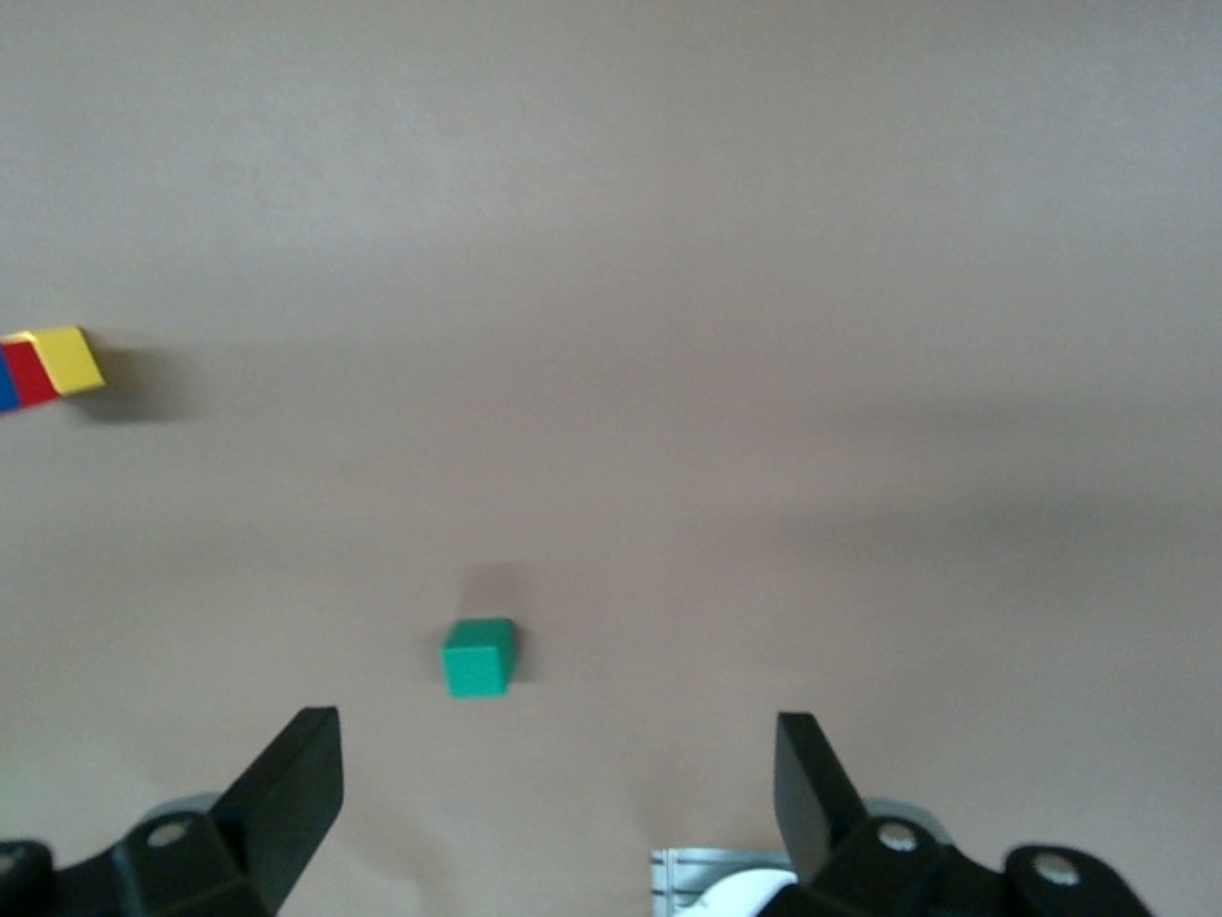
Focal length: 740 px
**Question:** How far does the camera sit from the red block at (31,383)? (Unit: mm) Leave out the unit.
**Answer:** 549

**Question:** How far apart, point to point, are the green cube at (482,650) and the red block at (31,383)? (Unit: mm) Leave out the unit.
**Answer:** 398

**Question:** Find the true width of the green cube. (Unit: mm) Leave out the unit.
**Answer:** 61

